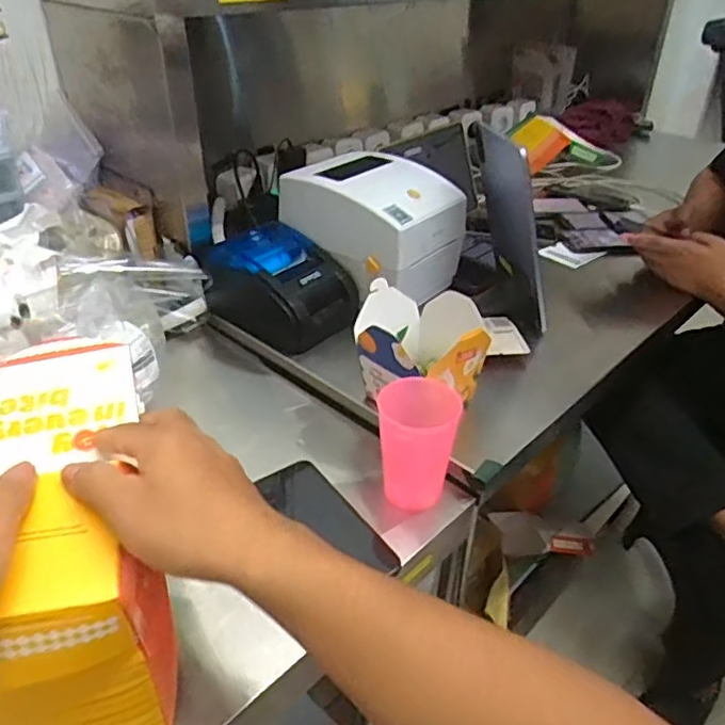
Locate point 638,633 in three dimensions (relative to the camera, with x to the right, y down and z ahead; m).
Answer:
(0.578, 0.569, 1.331)

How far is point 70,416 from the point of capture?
45.2 centimetres

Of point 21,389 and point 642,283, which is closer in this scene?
point 21,389

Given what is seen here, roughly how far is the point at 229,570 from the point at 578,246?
958mm

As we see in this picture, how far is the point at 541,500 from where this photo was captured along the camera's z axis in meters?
1.37

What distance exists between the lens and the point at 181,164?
0.82 m

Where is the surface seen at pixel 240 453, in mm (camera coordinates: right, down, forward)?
(-201, 150, 1048)

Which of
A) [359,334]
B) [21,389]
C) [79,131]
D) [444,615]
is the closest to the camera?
[444,615]

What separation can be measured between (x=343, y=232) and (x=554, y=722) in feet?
2.12

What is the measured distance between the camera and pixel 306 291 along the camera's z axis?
0.80m

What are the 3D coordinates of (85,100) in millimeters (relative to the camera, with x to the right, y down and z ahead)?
(-395, -374, 907)

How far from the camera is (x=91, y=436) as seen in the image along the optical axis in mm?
448

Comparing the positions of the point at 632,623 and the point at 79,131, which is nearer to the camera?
the point at 79,131

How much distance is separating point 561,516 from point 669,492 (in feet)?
1.33

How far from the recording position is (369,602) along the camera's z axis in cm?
32.4

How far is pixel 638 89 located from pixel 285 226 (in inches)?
55.17

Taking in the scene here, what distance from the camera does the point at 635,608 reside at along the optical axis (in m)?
1.35

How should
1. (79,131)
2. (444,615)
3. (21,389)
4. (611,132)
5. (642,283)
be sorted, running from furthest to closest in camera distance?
1. (611,132)
2. (642,283)
3. (79,131)
4. (21,389)
5. (444,615)

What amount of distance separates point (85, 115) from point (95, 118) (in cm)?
2.3

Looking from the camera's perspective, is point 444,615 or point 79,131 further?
point 79,131

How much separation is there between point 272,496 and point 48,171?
54.6cm

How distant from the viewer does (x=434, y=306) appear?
72.9 cm

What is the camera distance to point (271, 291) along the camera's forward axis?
80.0 cm
